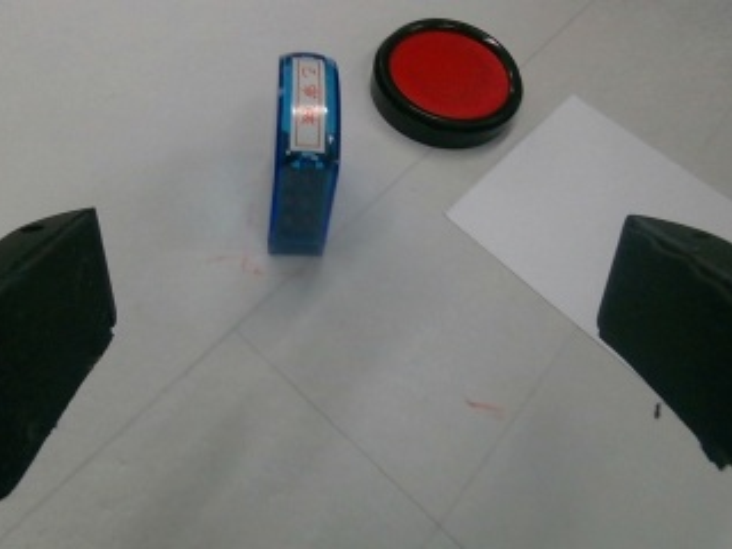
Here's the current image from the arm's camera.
Prompt: Please tell me the depth of the spot at column 72, row 138 as seen from the camera.
(1) 0.195m (2) 0.106m (3) 0.058m
Response: 1

Prompt: Please tell me the depth of the spot at column 200, row 85 as seen from the camera.
(1) 0.218m (2) 0.412m
Response: 1

Prompt: Please tell me the depth of the spot at column 705, row 58 as seen from the camera.
(1) 0.754m (2) 0.172m (3) 0.460m (4) 0.281m
Response: 4

Prompt: Please tell me the depth of the spot at column 209, row 403 as seen from the camera.
(1) 0.159m (2) 0.287m
Response: 1

Prompt: Please tell me the depth of the spot at column 319, row 355 as seen from the camera.
(1) 0.280m (2) 0.453m (3) 0.173m (4) 0.734m
Response: 3

